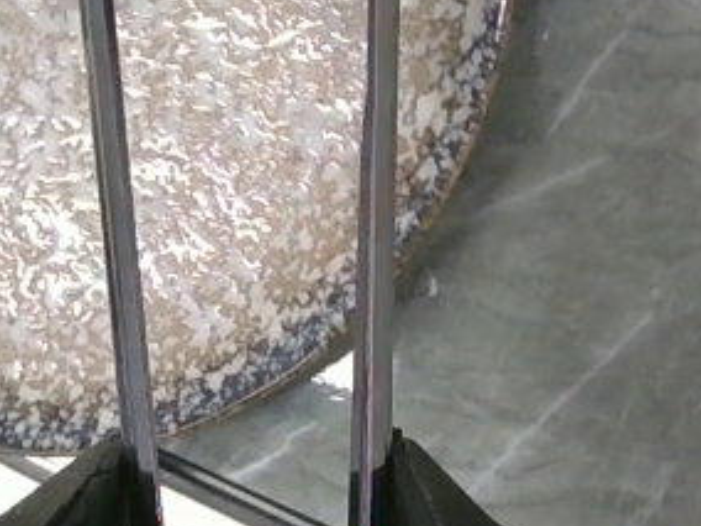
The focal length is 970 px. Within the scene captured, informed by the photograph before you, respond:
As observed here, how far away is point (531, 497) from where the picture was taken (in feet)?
0.83

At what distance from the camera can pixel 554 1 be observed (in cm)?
24.9

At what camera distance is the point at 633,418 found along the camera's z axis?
0.804 feet

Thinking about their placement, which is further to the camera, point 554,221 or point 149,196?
point 149,196

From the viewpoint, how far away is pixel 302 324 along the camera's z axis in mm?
248

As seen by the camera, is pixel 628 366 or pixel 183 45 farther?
pixel 183 45

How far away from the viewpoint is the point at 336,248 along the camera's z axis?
0.824 feet

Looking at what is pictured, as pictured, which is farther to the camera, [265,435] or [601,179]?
[265,435]

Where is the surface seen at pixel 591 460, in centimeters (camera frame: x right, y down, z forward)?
(6.1, 5.1, 24.8)

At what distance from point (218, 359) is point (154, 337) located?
2.3 centimetres

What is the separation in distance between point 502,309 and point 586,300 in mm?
21

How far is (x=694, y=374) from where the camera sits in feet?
0.79

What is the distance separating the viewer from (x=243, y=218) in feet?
0.86

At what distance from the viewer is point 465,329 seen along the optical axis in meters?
0.26

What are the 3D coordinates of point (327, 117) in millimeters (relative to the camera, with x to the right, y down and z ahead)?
(-6, -37, 256)

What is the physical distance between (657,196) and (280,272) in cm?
9.6

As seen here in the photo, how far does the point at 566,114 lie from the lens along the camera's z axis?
248 mm

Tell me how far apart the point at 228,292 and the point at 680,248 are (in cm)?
11.6

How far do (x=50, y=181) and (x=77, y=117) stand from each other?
0.02 meters

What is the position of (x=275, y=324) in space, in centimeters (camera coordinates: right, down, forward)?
(-2.0, 1.6, 25.4)

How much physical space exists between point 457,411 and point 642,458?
0.05 metres
